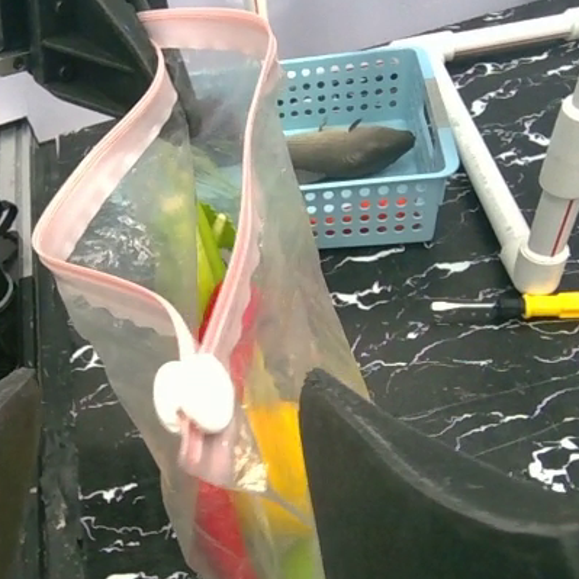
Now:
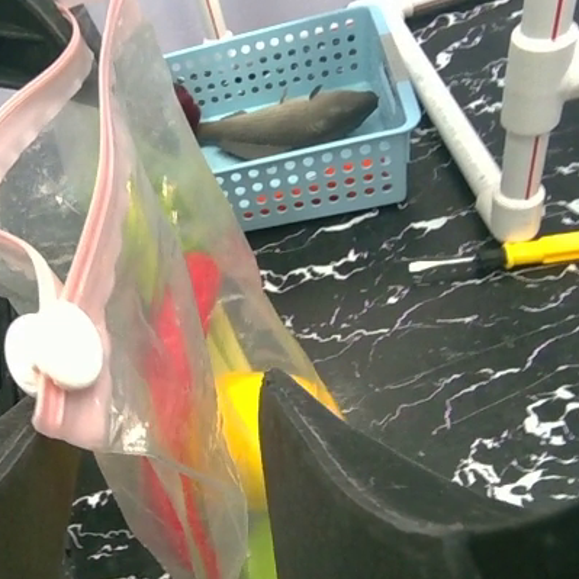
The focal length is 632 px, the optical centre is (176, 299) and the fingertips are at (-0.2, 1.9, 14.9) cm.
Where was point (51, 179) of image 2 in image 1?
[139, 211]
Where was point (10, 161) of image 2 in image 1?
[106, 193]
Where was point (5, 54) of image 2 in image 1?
[92, 75]
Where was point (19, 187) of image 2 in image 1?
[113, 220]
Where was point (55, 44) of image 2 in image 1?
[143, 76]
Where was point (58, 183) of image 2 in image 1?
[146, 216]
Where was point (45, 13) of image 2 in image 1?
[139, 48]
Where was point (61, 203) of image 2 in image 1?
[147, 236]
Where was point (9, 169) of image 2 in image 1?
[104, 201]
